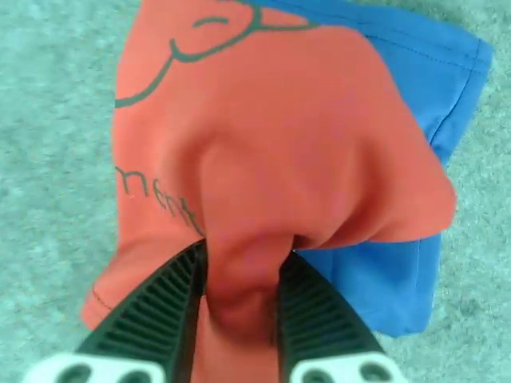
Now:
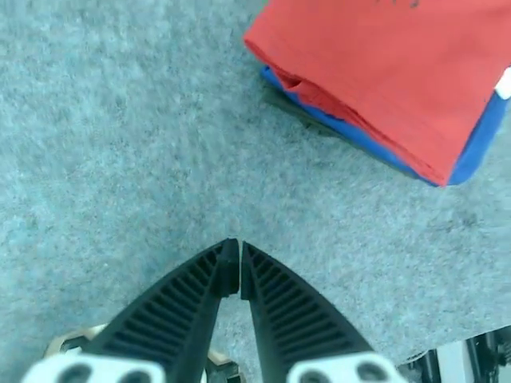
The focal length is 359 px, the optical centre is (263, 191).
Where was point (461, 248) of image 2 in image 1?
[473, 339]
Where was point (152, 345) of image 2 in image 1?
on the gripper
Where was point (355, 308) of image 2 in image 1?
out of view
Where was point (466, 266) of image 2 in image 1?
[485, 354]
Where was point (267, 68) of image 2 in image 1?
hidden
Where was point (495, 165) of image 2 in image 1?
[476, 240]
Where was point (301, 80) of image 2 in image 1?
hidden
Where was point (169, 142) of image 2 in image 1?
hidden
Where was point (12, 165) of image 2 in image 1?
out of view
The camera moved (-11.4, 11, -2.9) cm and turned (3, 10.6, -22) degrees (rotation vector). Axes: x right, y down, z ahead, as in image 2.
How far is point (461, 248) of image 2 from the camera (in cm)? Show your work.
In image 1: (473, 339)
Lens distortion: small
With the camera's turn undone = (473, 339) rotated by (-3, -10.6, 22) degrees = (329, 403)
Disparity in y = 403 − 248 = 155 px
Pixels from centre = 403 − 191 = 212 px
Depth = (focal length × move down − pixels from centre × move ahead) ÷ disparity = (359 × 11 − 212 × (-2.9)) ÷ 155 = (3949 − (-614.8)) ÷ 155 = 4563.8 ÷ 155 = 29.4 cm
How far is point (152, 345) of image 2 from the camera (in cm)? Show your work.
In image 1: it moves with the camera, so can't triangulate
Depth by eye ≈ 8.3 cm
